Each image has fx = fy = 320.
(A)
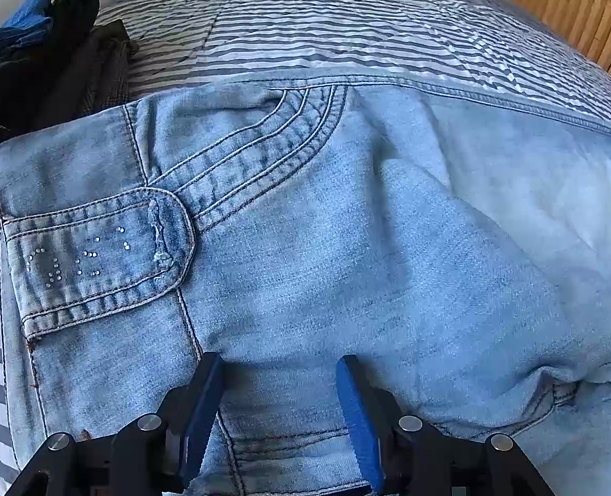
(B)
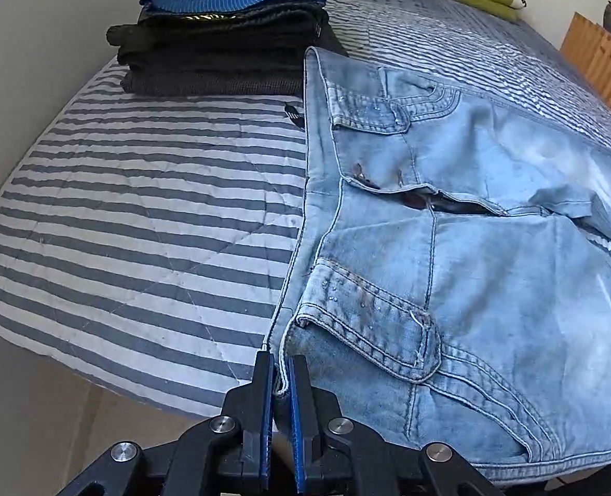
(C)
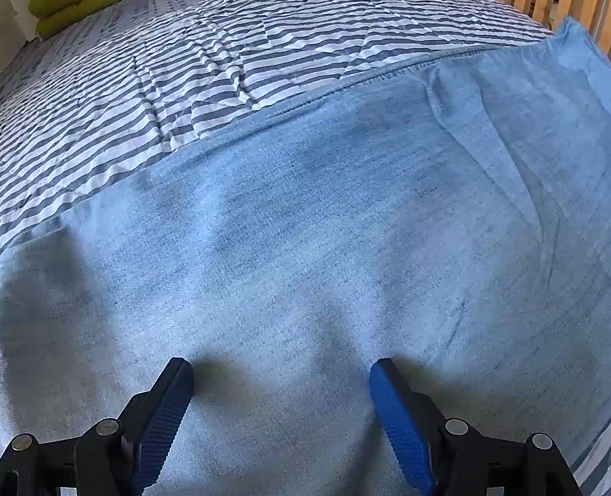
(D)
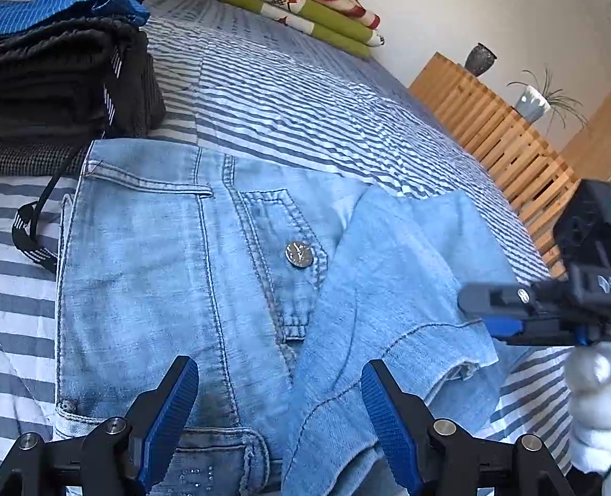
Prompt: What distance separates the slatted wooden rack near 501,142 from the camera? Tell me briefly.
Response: The camera is 111.1 cm from the slatted wooden rack near 501,142.

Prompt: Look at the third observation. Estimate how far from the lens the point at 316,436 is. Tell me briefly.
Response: 11.1 cm or so.

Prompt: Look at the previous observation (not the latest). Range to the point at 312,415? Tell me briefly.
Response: The camera is 11.5 cm from the point at 312,415.

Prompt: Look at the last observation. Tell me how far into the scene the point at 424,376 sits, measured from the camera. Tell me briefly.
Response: Maybe 13.8 cm.

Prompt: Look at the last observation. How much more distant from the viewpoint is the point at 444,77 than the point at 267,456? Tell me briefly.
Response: Around 117.7 cm, I think.

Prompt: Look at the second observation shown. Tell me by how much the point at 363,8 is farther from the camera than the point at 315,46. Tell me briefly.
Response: Depth difference is 29.4 cm.

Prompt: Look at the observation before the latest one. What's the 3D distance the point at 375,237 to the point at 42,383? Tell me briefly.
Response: That's roughly 19.1 cm.

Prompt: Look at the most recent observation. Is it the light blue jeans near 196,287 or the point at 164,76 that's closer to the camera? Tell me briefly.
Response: Going with the light blue jeans near 196,287.

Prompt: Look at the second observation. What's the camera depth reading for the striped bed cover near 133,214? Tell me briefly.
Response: 26.2 cm.

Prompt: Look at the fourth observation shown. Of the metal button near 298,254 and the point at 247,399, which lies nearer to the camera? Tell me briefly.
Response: The point at 247,399.

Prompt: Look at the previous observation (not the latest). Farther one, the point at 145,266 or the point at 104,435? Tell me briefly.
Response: That's the point at 145,266.

